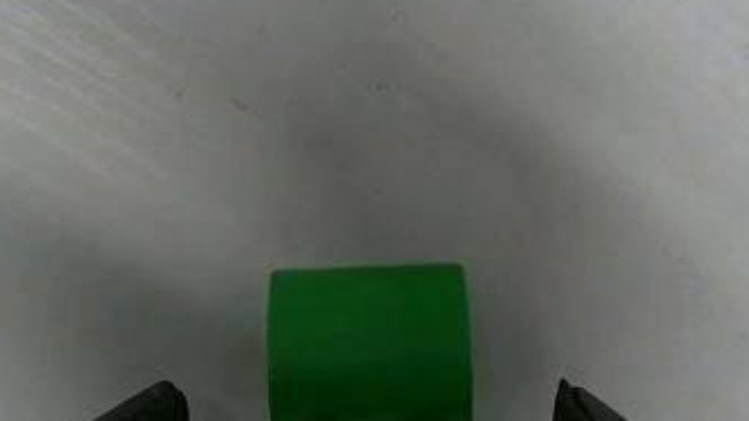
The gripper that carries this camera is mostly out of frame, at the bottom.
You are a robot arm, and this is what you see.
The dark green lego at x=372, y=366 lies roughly 0.7 in from the fingertips.
